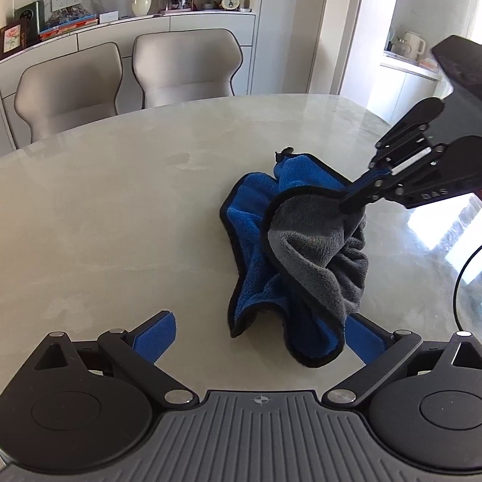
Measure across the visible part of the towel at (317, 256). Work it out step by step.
Physical size ≈ 12.5 cm
Edge pixels: (238, 270), (362, 249)
Size in pixels = √((362 − 238)² + (270 − 249)²) = 126 px
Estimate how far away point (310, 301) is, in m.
0.191
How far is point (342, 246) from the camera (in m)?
0.244
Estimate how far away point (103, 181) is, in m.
0.334
